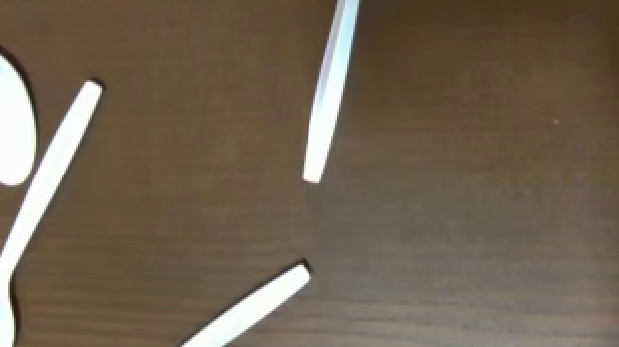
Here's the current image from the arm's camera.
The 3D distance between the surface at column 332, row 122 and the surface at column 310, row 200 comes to 4cm.
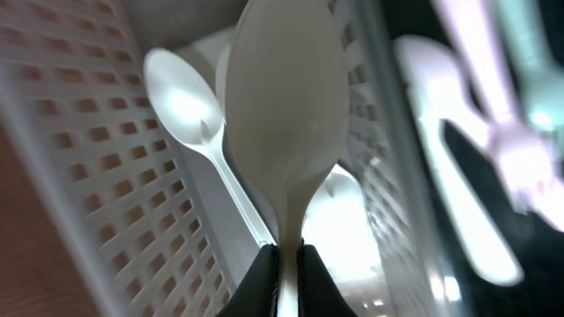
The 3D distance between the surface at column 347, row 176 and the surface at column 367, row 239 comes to 5cm.
